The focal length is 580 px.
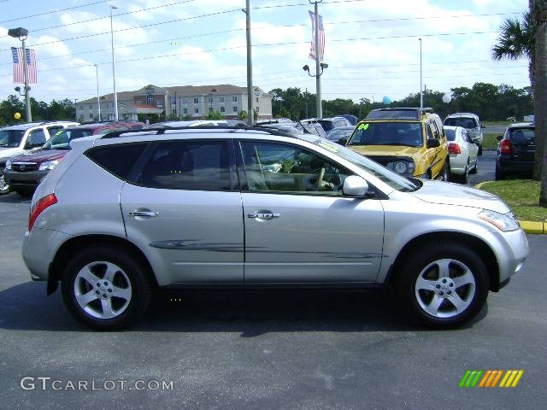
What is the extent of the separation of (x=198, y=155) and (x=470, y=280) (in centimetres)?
255

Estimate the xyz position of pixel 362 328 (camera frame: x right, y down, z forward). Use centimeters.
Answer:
(77, 107, 500)

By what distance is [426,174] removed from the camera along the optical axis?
36.2 feet

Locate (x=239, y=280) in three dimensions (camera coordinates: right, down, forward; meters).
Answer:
(-0.29, 0.65, 4.96)

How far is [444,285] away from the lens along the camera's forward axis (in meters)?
4.84

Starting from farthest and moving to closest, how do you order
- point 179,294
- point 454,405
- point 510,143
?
1. point 510,143
2. point 179,294
3. point 454,405

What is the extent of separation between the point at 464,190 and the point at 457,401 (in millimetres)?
2358

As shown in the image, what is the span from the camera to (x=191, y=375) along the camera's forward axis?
4148 millimetres

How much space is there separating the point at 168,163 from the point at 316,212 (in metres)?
1.37

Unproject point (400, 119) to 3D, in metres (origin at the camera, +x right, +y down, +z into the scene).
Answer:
(2.64, -1.79, 12.02)

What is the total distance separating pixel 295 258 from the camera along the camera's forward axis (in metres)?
4.87

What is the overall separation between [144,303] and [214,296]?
3.78ft

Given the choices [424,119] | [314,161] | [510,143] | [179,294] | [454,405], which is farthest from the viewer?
[510,143]

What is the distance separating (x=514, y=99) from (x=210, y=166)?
68.8 metres

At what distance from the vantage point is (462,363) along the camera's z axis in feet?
13.9

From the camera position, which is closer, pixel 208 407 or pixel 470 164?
pixel 208 407

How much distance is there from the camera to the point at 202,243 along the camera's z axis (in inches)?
191

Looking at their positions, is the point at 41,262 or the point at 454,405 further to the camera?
the point at 41,262

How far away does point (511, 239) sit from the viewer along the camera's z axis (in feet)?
16.0

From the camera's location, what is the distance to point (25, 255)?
5098mm

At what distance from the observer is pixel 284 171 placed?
16.4 feet

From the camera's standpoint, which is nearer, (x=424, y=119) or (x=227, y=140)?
(x=227, y=140)

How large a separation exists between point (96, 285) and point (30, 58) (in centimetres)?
2824
